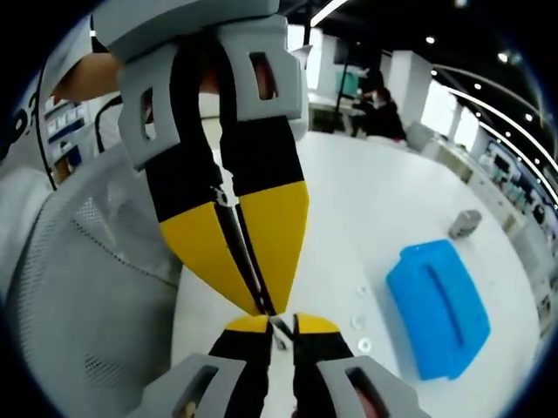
**Camera-to-table at (349, 200) range?**
12.6 inches

**Find the depth of the spot at (430, 278).**
7.9 inches

**Next, the distance between the spot at (430, 278) and the table at (349, 200).**
7.9 inches

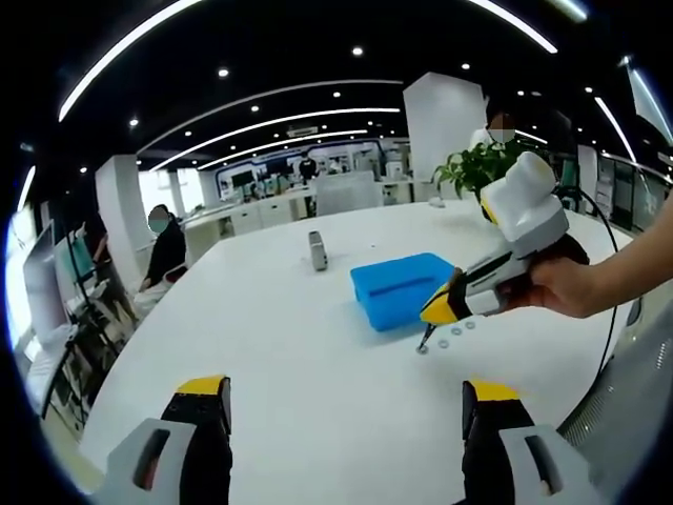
**Camera-to-tweezers at (425, 339) range?**
10.8 inches

**Find the depth of the spot at (501, 349).**
9.3 inches

**Next, the distance between the spot at (288, 344) and the tweezers at (425, 339).**
7.8 inches

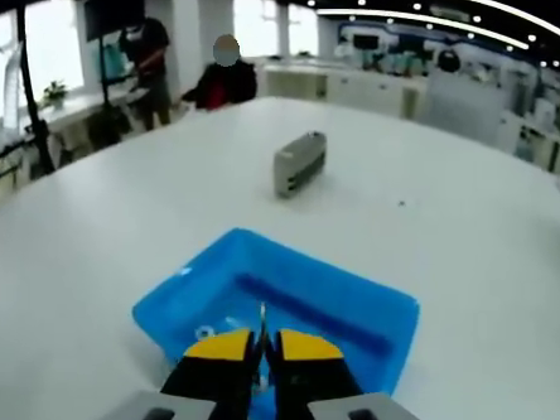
**Camera-to-container at (290, 300) range?**
9.1 inches

**Find the depth of the spot at (400, 70).**
159.9 inches

**Next, the distance between the spot at (351, 164) and the spot at (96, 117).**
89.1 inches

